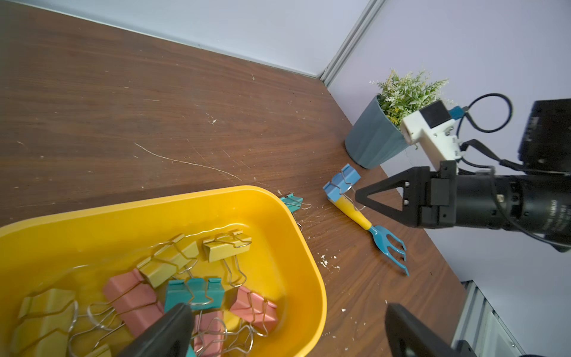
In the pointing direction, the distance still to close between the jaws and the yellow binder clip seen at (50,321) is 0.030 m.
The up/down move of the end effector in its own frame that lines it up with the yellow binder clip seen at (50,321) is 0.059 m down.
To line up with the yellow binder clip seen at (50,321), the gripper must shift left.
